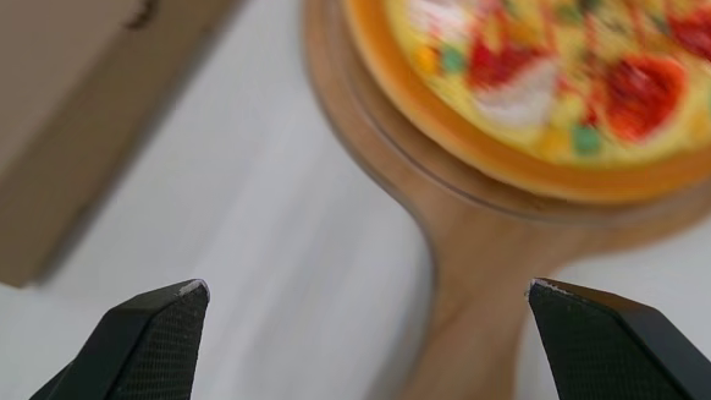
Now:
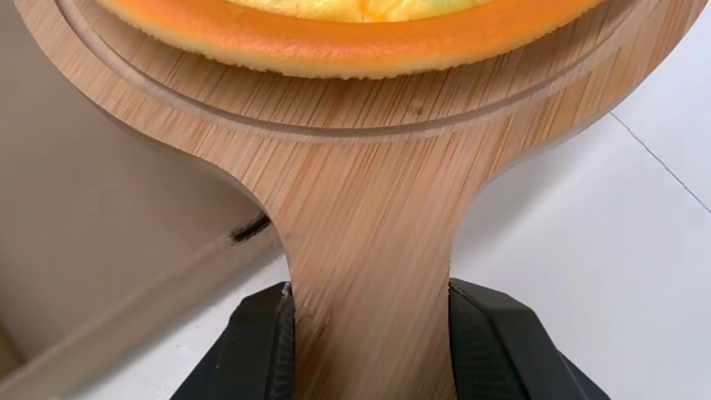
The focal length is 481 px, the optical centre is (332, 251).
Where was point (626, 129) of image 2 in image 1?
out of view
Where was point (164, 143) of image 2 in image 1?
moved
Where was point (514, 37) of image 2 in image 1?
moved
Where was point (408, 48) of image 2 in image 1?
moved
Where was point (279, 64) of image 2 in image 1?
moved
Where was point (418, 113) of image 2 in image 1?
moved
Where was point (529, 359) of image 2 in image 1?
on the gripper
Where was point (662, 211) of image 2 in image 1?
out of view
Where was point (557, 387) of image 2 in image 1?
on the gripper
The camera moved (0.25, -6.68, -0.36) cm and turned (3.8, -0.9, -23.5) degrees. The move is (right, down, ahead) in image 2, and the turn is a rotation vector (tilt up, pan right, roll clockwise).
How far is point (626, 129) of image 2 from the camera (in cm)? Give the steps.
Match in image 1: out of view, so can't triangulate
Estimated depth: about 23.3 cm
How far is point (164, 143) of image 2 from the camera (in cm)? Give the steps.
Match in image 1: it moved, so can't triangulate
Estimated depth: about 10.9 cm
